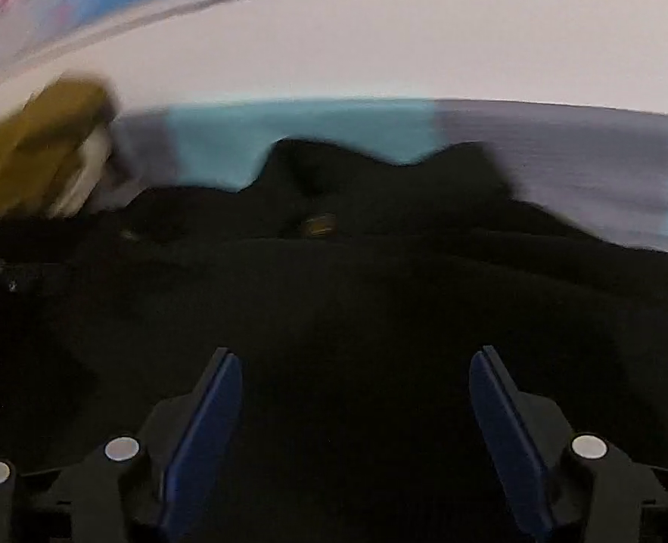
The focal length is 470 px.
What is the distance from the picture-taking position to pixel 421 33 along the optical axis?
0.270m

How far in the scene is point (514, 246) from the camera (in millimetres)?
209

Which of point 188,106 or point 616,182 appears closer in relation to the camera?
point 616,182

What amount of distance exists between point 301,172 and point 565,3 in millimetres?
199

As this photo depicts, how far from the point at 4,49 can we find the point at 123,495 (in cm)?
58.3

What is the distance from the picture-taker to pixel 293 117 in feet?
1.117

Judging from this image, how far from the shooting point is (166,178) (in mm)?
440

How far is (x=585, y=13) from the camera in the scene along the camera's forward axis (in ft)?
0.708

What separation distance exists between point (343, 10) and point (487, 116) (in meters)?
0.121

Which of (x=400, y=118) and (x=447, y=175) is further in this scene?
(x=400, y=118)

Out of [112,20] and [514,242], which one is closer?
[514,242]

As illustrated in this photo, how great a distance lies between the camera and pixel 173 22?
0.329m

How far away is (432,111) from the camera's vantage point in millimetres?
298

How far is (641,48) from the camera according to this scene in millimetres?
214

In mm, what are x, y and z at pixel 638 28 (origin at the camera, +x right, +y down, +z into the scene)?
(181, -144, 206)

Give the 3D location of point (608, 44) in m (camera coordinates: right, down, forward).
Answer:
(0.167, -0.137, 0.223)

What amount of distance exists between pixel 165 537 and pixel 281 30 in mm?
326
